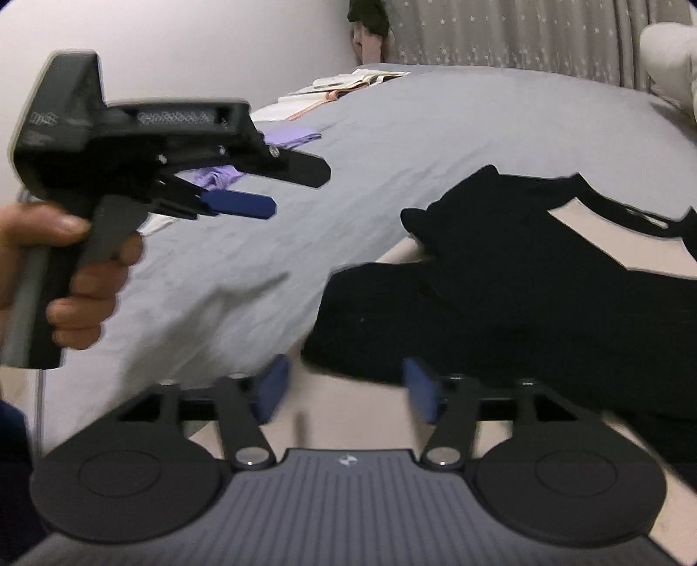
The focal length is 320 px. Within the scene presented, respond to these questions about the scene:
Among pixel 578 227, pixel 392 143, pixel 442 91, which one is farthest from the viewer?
pixel 442 91

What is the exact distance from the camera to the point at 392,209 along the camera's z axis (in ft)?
1.08

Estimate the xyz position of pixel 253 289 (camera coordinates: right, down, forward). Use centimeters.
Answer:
(-8.7, 0.5, 28.4)

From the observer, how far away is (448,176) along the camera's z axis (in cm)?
36.0

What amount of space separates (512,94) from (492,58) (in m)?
1.57

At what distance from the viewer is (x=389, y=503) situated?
0.04m

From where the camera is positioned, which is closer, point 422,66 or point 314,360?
point 314,360

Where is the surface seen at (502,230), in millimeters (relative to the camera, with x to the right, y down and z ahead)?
(125, -44, 244)

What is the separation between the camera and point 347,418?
169 mm

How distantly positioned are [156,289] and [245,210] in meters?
0.18

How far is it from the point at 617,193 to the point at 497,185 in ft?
0.55

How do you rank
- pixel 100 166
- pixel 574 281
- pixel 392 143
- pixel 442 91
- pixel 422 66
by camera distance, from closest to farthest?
1. pixel 100 166
2. pixel 574 281
3. pixel 392 143
4. pixel 442 91
5. pixel 422 66

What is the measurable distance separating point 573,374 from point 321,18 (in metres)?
2.46

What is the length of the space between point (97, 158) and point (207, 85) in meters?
1.74

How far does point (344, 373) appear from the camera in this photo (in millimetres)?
191

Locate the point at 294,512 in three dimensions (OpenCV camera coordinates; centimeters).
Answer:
(-0.9, 3.7, 4.3)

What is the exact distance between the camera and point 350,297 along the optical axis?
22.5 cm

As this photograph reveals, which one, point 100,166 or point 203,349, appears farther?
point 203,349

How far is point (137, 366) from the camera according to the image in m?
0.24

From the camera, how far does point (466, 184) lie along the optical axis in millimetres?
301

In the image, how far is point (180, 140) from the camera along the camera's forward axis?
118 mm

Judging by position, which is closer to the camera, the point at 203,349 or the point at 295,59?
the point at 203,349

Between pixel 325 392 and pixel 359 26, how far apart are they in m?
2.52
